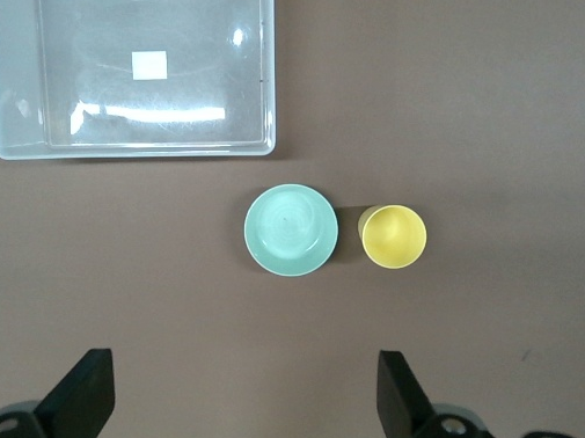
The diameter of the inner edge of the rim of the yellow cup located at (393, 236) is 7 centimeters.
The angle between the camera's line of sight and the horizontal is 81 deg.
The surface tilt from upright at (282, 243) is 87 deg.
